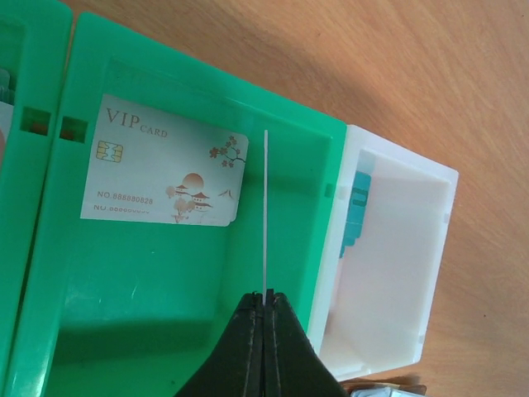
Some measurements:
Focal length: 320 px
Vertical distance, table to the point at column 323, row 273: 8 centimetres.
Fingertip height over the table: 12 centimetres.
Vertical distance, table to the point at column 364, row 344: 4 centimetres.
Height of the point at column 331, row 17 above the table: 0 centimetres.
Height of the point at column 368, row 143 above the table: 8 centimetres.
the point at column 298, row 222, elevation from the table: 7 centimetres.
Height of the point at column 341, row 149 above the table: 8 centimetres.
